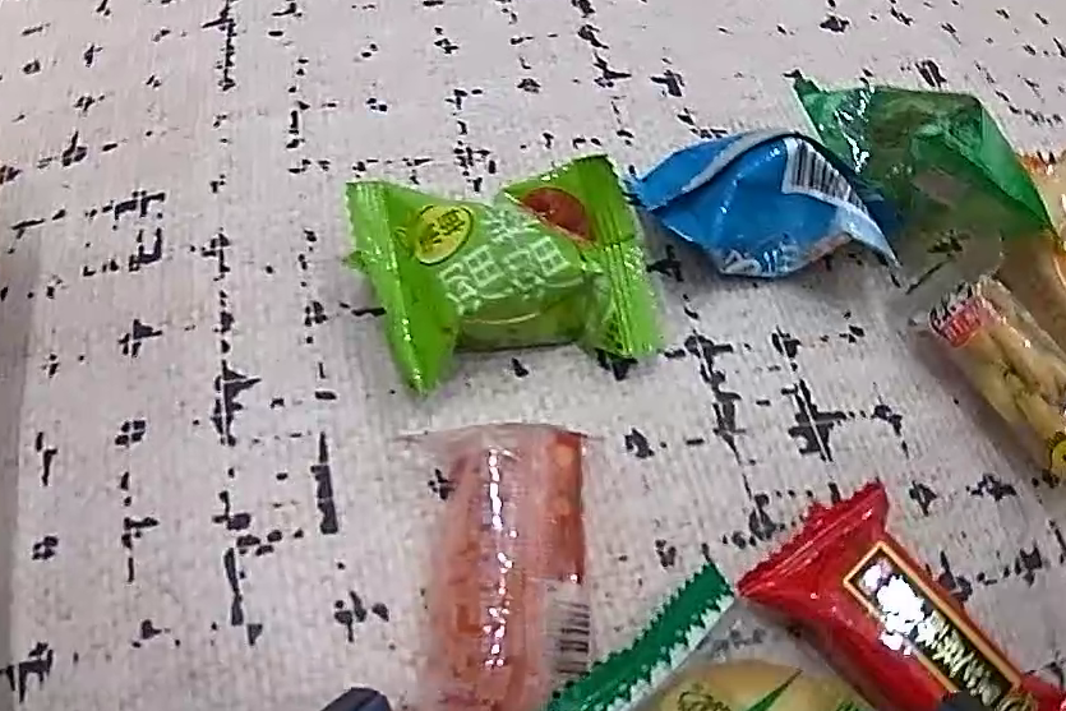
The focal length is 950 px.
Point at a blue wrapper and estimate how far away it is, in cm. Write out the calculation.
Location: (761, 204)
Endpoints: (749, 132), (769, 280)
Apparent span = √((769 - 749)² + (280 - 132)²) = 149 px
True span ≈ 3.3 cm
Distance = focal length · true span / apparent span = 950 · 3.3 / 149 = 21.0 cm
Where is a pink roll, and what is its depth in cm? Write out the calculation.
Location: (501, 575)
Endpoints: (428, 578), (584, 587)
Apparent span = √((584 - 428)² + (587 - 578)²) = 156 px
True span ≈ 2.7 cm
Distance = focal length · true span / apparent span = 950 · 2.7 / 156 = 16.4 cm
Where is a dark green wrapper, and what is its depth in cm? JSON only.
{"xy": [914, 153], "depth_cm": 19.1}
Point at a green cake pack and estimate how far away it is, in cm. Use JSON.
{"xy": [501, 275], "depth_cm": 16.9}
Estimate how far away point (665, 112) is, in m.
0.230
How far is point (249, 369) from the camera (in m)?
0.175
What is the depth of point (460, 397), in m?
0.184
